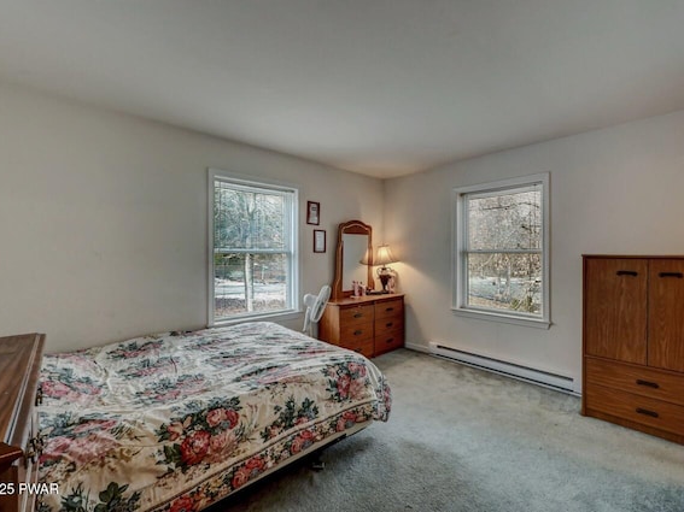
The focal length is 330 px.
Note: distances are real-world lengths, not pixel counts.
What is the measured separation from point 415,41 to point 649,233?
2.41m

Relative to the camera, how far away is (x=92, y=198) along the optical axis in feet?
8.49

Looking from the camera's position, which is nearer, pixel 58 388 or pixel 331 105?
pixel 58 388

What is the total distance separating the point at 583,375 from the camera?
2.58 m

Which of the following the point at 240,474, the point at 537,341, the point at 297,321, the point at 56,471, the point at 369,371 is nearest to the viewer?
the point at 56,471

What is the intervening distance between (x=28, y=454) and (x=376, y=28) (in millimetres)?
2014

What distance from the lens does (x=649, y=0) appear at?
1387 millimetres

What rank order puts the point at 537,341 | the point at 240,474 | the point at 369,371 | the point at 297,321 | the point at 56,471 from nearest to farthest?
the point at 56,471 → the point at 240,474 → the point at 369,371 → the point at 537,341 → the point at 297,321

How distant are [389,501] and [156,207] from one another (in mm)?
2712

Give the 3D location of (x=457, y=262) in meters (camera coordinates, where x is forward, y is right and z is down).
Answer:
(3.93, 1.39, 0.07)

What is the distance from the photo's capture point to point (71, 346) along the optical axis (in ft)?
8.29

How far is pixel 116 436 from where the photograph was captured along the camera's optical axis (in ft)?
4.44

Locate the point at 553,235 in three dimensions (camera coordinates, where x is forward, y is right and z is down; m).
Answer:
(3.12, 2.03, -0.20)

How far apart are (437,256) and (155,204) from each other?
3.06 metres

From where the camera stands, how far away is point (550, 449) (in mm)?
2123

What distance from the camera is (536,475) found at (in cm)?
189

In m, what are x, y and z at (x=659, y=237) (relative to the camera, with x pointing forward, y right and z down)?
(2.50, 2.48, -0.14)

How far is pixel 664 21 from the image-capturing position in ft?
4.92

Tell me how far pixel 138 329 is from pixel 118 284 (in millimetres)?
393

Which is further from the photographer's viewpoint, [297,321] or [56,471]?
[297,321]

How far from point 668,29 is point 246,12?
2.02 meters

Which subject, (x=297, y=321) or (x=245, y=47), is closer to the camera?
(x=245, y=47)

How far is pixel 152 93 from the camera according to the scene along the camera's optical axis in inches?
92.7
